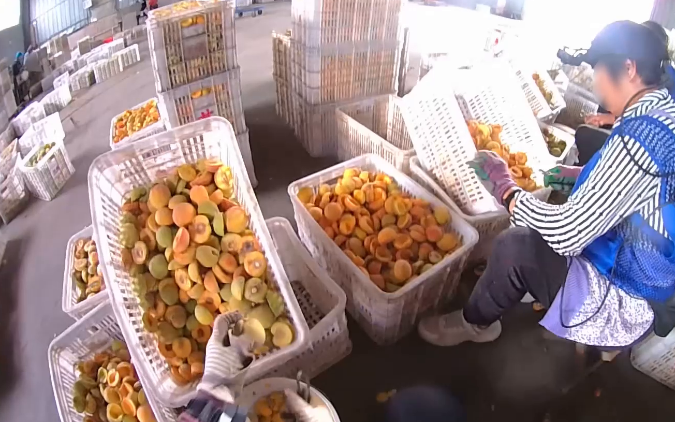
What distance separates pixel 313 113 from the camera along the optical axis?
59.36 inches

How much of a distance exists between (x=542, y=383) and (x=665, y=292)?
1.550 feet

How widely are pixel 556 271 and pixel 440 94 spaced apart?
631mm

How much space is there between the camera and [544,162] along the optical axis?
956 millimetres

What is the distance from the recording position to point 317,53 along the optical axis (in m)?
1.28

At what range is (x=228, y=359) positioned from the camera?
0.41 m

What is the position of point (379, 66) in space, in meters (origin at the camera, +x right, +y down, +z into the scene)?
(0.175, -0.696, 1.420)

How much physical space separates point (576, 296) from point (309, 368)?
0.69m

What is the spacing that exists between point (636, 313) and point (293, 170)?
4.812ft

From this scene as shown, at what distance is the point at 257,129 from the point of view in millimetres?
2277

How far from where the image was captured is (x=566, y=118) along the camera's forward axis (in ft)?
5.72

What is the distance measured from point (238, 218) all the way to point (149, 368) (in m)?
0.38

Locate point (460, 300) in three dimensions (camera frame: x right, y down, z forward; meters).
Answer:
(0.412, 0.311, 1.000)

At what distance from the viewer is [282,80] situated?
177.0 cm

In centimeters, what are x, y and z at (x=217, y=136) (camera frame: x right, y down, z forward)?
(-29.6, -17.4, 71.2)

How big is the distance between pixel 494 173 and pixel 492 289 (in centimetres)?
29.5

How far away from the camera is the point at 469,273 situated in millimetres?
1015

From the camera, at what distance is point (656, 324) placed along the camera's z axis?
1.337 feet
